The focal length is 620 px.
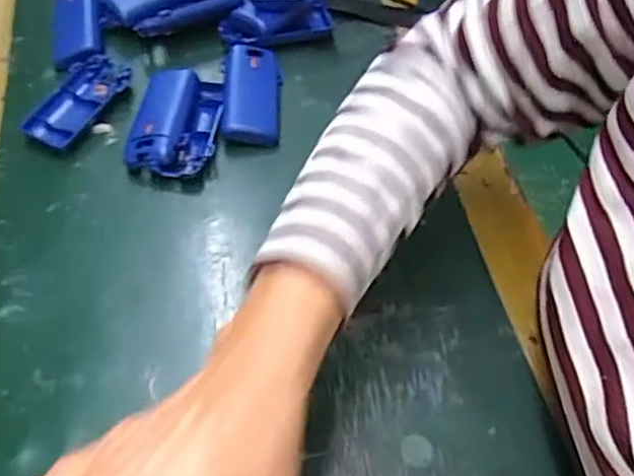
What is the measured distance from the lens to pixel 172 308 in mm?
397

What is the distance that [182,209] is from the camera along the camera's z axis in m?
0.44

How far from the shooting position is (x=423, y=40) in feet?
1.08

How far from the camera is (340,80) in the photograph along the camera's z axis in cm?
51.6

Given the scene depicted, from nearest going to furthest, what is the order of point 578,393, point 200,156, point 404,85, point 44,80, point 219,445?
point 219,445 → point 578,393 → point 404,85 → point 200,156 → point 44,80

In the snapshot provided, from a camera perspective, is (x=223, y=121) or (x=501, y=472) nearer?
(x=501, y=472)

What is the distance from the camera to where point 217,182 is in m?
0.45

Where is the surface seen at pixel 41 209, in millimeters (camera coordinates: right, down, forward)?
(-198, -20, 429)

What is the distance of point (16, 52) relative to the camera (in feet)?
1.69

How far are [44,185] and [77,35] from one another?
150mm

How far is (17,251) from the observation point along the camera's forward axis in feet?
1.34

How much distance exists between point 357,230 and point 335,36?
0.30 metres

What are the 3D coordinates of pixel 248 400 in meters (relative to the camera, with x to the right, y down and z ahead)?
(-0.026, 0.059, 0.234)

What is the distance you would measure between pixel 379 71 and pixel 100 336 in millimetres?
233

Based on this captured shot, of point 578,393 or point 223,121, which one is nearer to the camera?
point 578,393

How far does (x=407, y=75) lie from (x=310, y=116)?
181mm

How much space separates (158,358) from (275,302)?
15.3cm

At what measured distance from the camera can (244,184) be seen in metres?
0.45

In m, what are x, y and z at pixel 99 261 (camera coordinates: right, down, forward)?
(-0.147, 0.016, 0.413)

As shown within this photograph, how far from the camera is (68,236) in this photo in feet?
1.38

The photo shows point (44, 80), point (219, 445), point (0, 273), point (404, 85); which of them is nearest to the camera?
point (219, 445)

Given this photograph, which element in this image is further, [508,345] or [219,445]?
[508,345]

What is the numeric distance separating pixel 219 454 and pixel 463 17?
237 millimetres
